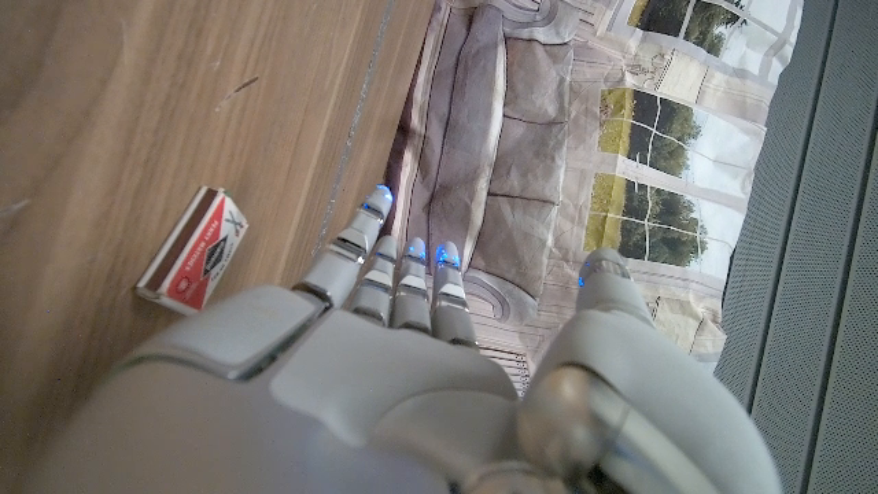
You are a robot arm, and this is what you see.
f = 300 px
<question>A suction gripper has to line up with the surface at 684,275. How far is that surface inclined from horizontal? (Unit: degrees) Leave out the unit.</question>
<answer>86</answer>
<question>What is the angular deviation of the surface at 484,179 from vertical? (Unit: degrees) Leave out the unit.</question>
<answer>17</answer>
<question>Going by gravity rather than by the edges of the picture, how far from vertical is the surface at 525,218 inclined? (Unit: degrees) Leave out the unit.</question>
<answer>9</answer>
